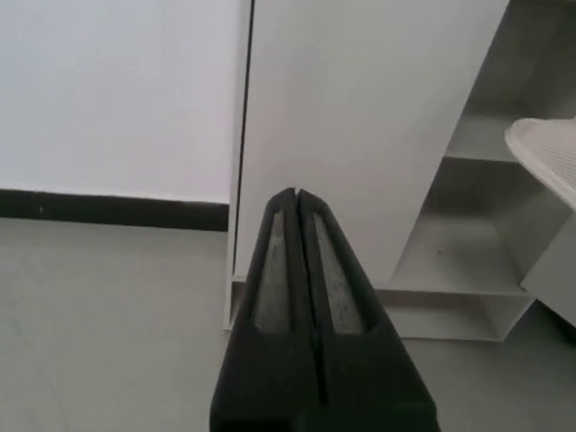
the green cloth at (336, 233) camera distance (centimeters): not visible
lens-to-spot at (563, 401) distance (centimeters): 72.5
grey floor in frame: yes
